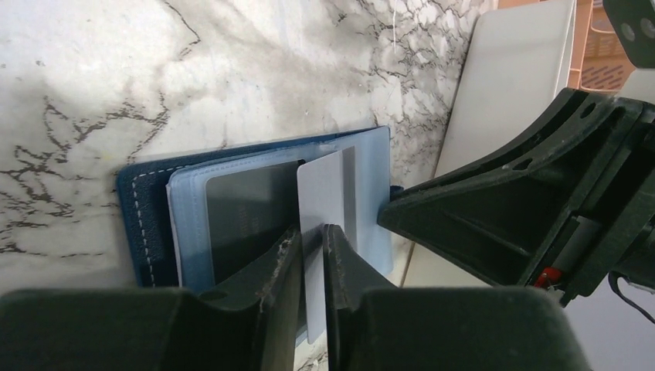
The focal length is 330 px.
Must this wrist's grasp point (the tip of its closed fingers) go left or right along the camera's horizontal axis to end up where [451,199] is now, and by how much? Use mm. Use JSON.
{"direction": "right", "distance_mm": 70}

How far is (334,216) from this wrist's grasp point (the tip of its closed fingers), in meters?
0.017

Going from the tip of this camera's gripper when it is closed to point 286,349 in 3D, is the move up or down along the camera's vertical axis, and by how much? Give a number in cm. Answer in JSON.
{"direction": "down", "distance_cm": 3.4}

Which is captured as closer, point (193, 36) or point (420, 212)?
point (193, 36)

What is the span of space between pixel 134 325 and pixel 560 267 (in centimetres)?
18.1

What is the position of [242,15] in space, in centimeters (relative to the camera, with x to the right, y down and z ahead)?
(-3.2, -6.3, 12.1)

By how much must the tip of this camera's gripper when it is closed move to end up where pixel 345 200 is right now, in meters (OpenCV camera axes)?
(0.015, -0.013, 0.021)

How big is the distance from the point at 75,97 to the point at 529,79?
307 millimetres

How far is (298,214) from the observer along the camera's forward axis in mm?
148

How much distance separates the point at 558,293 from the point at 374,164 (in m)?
0.110

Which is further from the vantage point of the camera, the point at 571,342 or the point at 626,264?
the point at 626,264

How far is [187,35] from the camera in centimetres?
10.6

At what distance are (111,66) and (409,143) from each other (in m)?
0.199

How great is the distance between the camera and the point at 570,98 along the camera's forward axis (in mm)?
172

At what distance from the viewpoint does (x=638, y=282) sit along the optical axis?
158mm

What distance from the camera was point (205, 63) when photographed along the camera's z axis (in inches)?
4.41

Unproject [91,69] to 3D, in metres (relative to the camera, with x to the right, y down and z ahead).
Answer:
(-0.063, -0.032, 0.087)

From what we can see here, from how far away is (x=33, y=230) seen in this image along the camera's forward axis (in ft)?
0.270

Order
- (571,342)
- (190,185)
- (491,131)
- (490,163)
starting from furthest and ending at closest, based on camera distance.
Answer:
(491,131), (490,163), (190,185), (571,342)

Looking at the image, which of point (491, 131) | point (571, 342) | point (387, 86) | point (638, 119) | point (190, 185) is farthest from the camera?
point (491, 131)

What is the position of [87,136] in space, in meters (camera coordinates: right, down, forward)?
(-0.065, -0.014, 0.088)

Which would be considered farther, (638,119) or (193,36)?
(638,119)

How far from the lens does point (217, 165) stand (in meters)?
0.113

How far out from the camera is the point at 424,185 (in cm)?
20.2

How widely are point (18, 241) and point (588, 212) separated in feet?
0.659

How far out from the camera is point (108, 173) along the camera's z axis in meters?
0.094

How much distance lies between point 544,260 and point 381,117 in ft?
0.385
